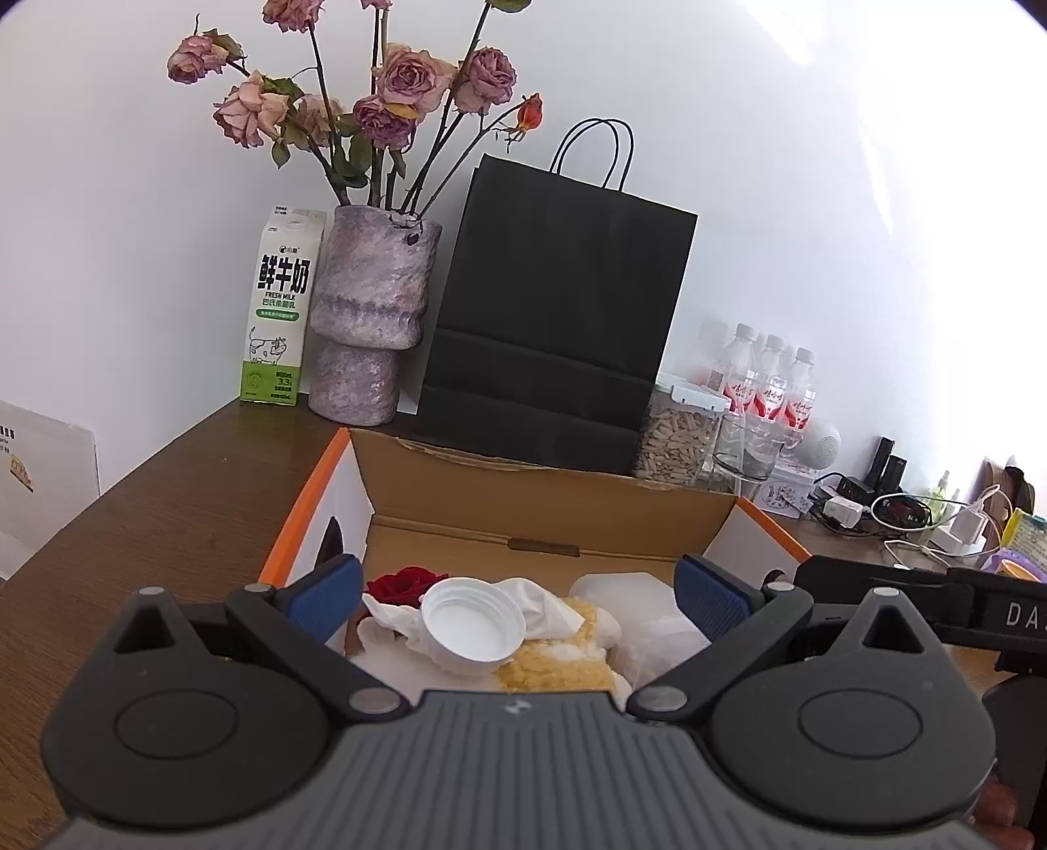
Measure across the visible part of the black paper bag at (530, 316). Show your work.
Physical size: about 24.8 cm
Edge pixels: (443, 294), (662, 350)
Size in the image = sqrt((662 - 443)^2 + (350 - 294)^2) = 226 px
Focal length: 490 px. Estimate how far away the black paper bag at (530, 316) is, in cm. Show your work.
Depth = focal length * physical size / size in the image = 490 * 24.8 / 226 = 53.8 cm
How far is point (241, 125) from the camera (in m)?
0.314
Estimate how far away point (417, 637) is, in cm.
17.1
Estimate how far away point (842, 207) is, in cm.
59.8
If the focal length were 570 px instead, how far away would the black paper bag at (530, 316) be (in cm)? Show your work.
Depth = focal length * physical size / size in the image = 570 * 24.8 / 226 = 62.5 cm
